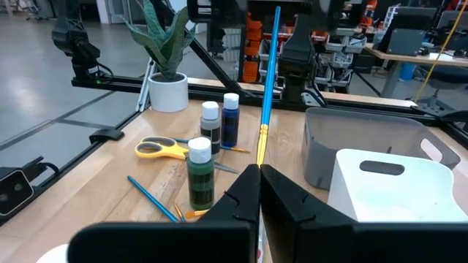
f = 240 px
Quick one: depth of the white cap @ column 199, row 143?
Estimated at 0.279 metres.
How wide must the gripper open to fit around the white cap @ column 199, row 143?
Maybe 0.025 metres.
